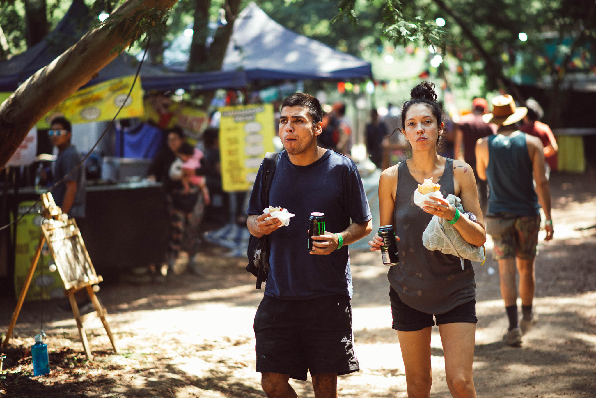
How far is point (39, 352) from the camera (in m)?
8.680
